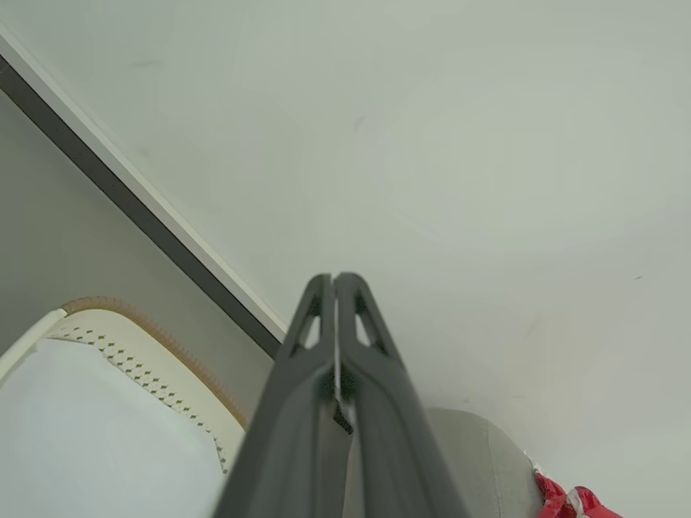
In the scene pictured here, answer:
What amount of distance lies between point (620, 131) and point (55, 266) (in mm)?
707

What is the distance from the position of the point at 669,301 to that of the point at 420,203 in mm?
408

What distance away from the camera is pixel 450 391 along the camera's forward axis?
2.816 ft

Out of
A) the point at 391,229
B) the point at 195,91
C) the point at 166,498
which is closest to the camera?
the point at 166,498

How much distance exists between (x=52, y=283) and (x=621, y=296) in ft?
2.57

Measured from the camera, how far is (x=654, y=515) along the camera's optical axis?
1.04 m

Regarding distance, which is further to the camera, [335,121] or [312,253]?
[312,253]

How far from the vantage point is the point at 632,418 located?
2.786 ft

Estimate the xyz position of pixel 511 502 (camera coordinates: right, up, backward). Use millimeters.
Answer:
(217, -318, -603)

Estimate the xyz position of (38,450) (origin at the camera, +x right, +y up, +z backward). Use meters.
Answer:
(-0.269, -0.168, -0.385)

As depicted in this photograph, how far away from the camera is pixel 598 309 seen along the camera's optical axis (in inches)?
27.91

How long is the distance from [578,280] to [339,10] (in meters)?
0.50

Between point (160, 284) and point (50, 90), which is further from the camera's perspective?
point (160, 284)

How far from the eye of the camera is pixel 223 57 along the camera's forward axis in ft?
1.75

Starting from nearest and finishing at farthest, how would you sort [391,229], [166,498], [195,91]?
[166,498], [195,91], [391,229]

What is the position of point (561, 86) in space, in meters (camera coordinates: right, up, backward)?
(0.247, 0.198, -0.525)

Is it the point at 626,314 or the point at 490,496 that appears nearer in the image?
the point at 490,496

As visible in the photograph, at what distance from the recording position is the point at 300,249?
0.69 meters

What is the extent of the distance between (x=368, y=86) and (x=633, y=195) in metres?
0.37

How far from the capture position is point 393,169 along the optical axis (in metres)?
0.60

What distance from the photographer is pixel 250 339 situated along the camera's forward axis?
2.651 feet

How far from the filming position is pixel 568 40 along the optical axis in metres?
0.50

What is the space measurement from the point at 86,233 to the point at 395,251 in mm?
436
